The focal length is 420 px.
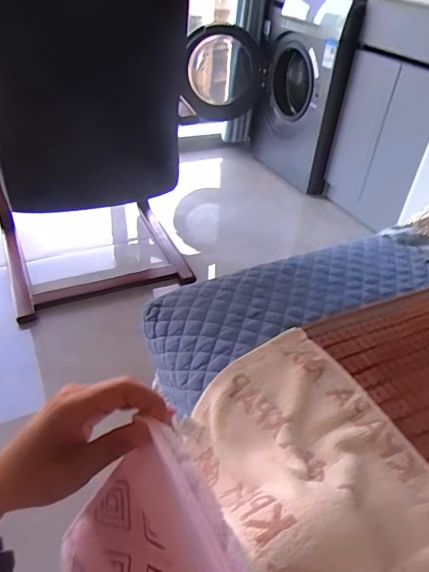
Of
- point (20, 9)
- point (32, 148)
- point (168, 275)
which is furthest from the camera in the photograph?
point (168, 275)

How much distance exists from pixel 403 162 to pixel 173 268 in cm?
101.6

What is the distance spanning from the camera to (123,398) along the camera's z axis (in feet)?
0.936

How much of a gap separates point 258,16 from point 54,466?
1.995m

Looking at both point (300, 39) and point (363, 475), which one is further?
point (300, 39)

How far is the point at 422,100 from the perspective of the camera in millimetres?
1520

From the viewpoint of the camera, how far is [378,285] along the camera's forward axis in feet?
2.804

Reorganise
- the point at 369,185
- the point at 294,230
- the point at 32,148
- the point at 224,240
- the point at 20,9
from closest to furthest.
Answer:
the point at 20,9 → the point at 32,148 → the point at 369,185 → the point at 294,230 → the point at 224,240

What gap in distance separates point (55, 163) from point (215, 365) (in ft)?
3.043

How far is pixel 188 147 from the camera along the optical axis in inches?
89.59

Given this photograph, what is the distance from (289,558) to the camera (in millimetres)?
398

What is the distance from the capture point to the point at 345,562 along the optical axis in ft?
1.295

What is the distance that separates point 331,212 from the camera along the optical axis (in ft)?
6.258

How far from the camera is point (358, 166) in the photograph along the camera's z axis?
70.06 inches

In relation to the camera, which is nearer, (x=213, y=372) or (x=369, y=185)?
(x=213, y=372)

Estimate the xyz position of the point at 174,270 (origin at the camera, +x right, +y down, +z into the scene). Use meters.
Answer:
(-0.139, -0.055, 1.475)

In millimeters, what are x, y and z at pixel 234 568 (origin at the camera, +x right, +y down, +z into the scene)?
(11, 154, 231)

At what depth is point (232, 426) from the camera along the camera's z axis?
2.000ft

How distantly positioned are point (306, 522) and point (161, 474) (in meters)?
0.217

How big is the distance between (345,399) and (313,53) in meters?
1.533

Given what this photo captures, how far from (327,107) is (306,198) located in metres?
0.395

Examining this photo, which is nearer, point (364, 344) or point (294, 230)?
point (364, 344)

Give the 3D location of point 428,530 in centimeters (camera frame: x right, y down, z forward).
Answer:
(25.2, 28.8, 49.4)
